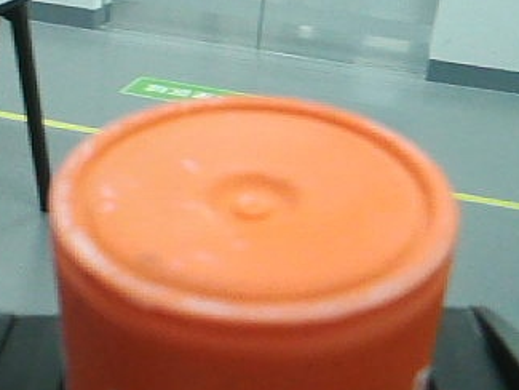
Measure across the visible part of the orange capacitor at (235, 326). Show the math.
Physical size ~ 3.8 cm
Edge pixels: (63, 326), (438, 326)
Size in the image = 438 - 63 = 375 px
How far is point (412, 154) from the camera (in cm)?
9.7
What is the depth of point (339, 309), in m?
0.071
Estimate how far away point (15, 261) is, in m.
2.050
